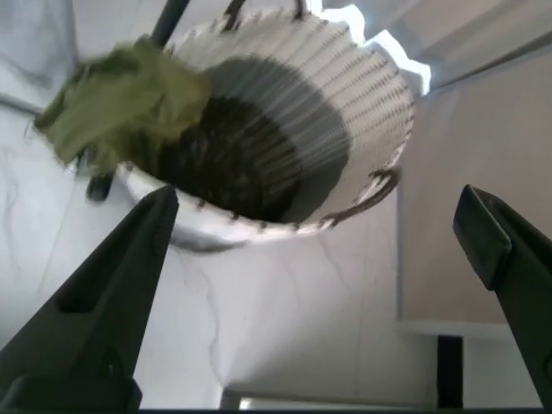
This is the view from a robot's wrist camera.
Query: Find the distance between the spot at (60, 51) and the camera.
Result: 40.7 centimetres.
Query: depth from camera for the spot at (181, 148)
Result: 88.1 centimetres.
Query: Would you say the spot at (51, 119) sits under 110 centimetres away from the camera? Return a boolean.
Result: True
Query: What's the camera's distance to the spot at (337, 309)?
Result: 105.3 centimetres.
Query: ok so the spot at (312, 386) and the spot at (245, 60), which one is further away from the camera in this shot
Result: The spot at (312, 386).
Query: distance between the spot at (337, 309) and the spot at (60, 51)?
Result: 89.3 centimetres.
